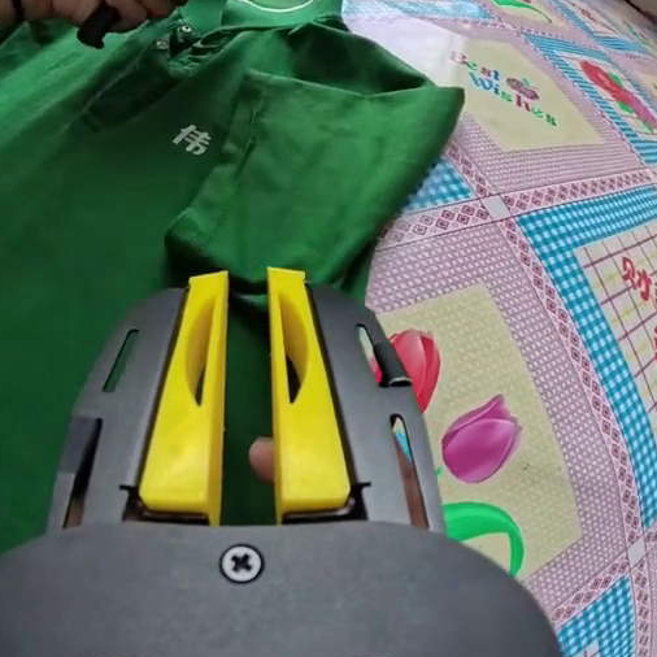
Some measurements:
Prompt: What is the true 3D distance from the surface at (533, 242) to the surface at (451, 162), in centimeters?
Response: 9 cm.

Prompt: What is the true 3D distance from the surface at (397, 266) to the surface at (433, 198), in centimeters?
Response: 7 cm.

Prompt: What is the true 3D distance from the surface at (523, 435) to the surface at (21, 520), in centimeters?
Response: 29 cm.

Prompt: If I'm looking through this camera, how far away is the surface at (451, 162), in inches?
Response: 10 in.

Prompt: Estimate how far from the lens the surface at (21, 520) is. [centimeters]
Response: 14 cm.

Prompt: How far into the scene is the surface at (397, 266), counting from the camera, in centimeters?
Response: 22 cm.

